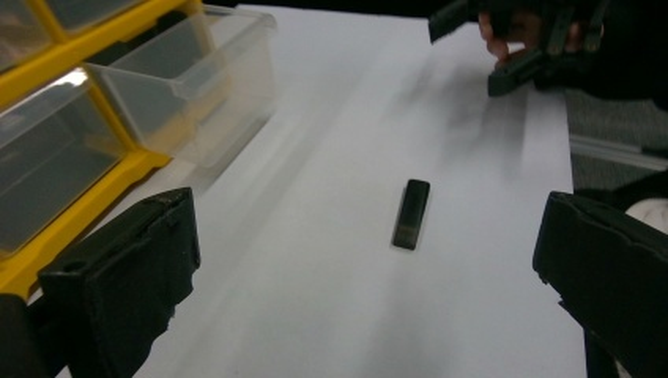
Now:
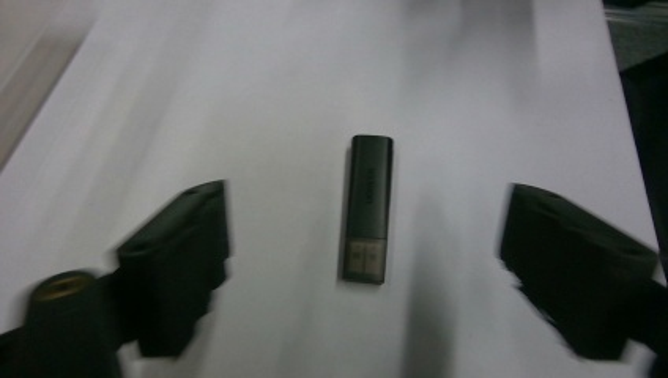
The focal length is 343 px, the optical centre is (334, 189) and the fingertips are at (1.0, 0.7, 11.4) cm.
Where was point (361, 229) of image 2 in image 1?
[407, 220]
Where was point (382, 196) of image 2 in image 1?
[420, 209]
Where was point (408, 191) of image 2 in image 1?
[435, 211]
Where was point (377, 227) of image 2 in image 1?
[415, 222]
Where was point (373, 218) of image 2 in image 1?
[414, 217]
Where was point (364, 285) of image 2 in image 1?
[404, 250]
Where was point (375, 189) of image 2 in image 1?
[417, 204]
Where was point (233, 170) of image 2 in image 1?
[340, 189]
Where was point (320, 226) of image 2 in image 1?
[384, 220]
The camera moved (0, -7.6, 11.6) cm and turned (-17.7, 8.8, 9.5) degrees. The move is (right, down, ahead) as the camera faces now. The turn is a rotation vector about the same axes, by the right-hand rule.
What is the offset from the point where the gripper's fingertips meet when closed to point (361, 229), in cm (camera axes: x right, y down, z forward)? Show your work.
In image 1: (407, 220)
Lens distortion: small
Corrected for the turn = (407, 220) rotated by (17.7, -8.8, -9.5) degrees = (349, 105)
Shift in y = 105 - 229 = -124 px
Pixels from centre = 105 - 189 = -84 px
Depth = (focal length * move down - pixels from centre * move ahead) / shift = (343 * (-7.6) - (-84) * 11.6) / (-124) = (-2606.8 - (-974.4)) / (-124) = -1632.4 / (-124) = 13.2 cm
Right of the camera = (x - centre x) * depth / focal length = (361 - 334) * 13.2 / 343 = 1.0 cm
Down from the camera = (y - centre y) * depth / focal length = (229 - 189) * 13.2 / 343 = 1.5 cm
From the fingertips = (right, down, depth) - fingertips = (1.0, 1.5, 13.2) - (1.0, 0.7, 11.4) = (0.0, 0.8, 1.8) cm
Would the fingertips close on that exact spot? no
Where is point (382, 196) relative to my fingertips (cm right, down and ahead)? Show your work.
In image 1: (420, 209)
Lens distortion: small
Corrected for the turn = (420, 209) rotated by (17.7, -8.8, -9.5) degrees = (361, 92)
Shift in y = 92 - 196 = -104 px
Pixels from centre = 92 - 189 = -97 px
Depth = (focal length * move down - pixels from centre * move ahead) / shift = (343 * (-7.6) - (-97) * 11.6) / (-104) = (-2606.8 - (-1125.2)) / (-104) = -1481.6 / (-104) = 14.2 cm
Right of the camera = (x - centre x) * depth / focal length = (382 - 334) * 14.2 / 343 = 2.0 cm
Down from the camera = (y - centre y) * depth / focal length = (196 - 189) * 14.2 / 343 = 0.3 cm
From the fingertips = (right, down, depth) - fingertips = (2.0, 0.3, 14.2) - (1.0, 0.7, 11.4) = (1.0, -0.4, 2.8) cm
Would the fingertips close on that exact spot? no
